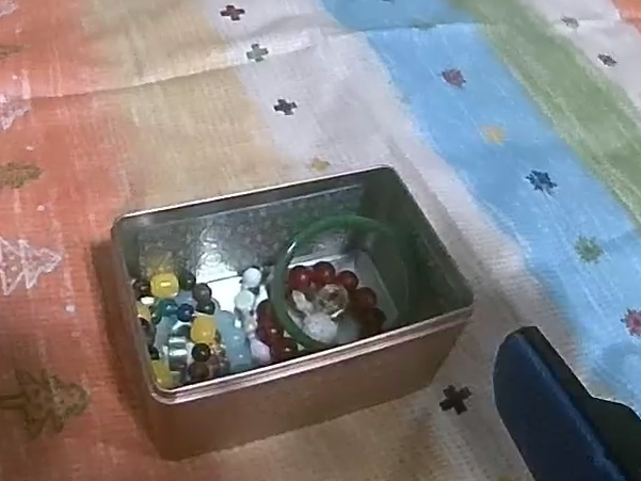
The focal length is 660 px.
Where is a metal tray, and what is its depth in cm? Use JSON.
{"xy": [214, 238], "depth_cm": 31.3}
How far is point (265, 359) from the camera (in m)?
0.303
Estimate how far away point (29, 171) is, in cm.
37.9
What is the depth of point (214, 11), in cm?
51.8
